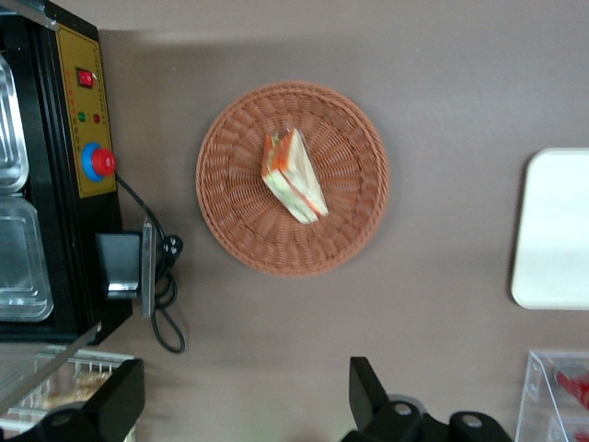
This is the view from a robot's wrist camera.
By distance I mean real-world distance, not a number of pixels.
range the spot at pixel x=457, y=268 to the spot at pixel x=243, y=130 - 424 millimeters
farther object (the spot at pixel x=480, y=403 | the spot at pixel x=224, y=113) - the spot at pixel x=480, y=403
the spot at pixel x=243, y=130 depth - 556 millimeters
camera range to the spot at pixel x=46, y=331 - 533 millimeters
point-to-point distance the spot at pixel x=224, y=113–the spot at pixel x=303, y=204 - 177 millimeters
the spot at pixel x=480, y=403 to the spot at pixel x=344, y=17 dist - 707 millimeters
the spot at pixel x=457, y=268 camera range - 606 millimeters
